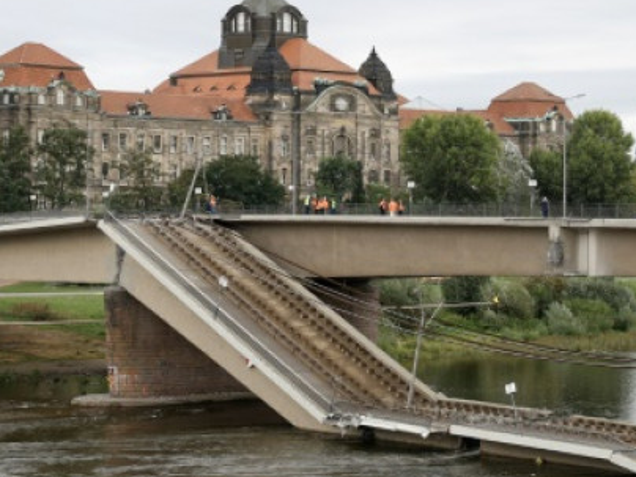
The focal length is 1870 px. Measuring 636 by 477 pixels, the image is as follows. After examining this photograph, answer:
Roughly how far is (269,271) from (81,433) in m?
12.8

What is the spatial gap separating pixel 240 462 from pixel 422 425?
6616 millimetres

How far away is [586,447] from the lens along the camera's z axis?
58570 mm

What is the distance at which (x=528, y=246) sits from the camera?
71907 mm

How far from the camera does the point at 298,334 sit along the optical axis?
7397 centimetres

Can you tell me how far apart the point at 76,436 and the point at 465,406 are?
47.5ft

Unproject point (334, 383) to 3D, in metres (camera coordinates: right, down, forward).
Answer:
(0.63, 5.51, 71.27)

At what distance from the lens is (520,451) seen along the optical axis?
61891mm

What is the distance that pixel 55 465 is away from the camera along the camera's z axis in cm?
6234

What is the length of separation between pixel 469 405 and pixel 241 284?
13986 millimetres

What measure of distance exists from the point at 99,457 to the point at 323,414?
8726mm

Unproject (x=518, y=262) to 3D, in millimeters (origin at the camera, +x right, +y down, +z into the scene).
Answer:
(7761, 916, 72119)

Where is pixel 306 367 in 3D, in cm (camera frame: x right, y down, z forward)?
(-45, 497, 7217)

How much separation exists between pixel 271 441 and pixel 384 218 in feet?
45.3

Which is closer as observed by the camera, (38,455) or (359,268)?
(38,455)

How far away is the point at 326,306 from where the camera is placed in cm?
7935

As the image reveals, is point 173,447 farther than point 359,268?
No

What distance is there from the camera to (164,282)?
7549cm

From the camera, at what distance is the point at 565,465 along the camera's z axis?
60.0 metres

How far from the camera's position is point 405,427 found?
6476 cm
